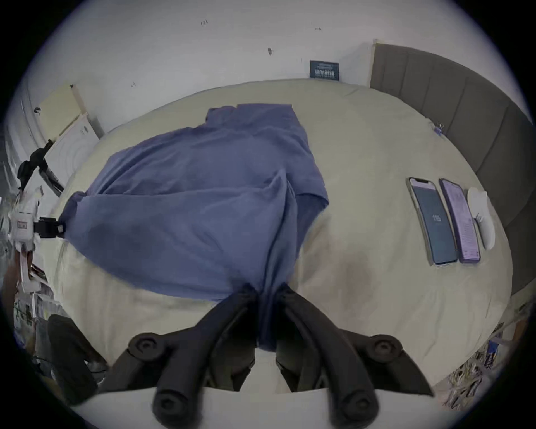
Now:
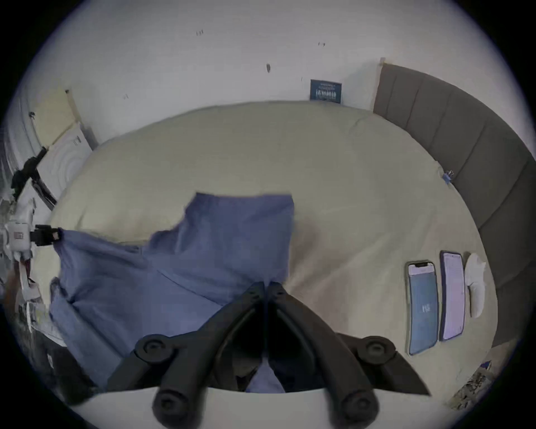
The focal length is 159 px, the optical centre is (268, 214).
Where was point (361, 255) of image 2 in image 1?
[365, 166]
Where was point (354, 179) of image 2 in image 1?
[351, 121]
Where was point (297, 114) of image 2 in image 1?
[297, 87]
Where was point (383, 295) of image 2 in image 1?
[395, 199]
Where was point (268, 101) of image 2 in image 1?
[270, 80]
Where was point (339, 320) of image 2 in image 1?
[355, 217]
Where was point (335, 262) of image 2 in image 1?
[342, 169]
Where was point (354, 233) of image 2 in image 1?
[356, 151]
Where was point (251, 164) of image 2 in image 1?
hidden
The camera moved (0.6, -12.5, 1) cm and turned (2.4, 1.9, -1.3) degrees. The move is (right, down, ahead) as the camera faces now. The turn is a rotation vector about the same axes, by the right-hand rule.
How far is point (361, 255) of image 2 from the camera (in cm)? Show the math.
In image 1: (365, 166)
Lens distortion: too large to triangulate
Depth by eye ≈ 21.1 cm
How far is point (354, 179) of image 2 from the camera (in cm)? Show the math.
In image 1: (351, 121)
Lens distortion: too large to triangulate
Depth by eye ≈ 30.3 cm
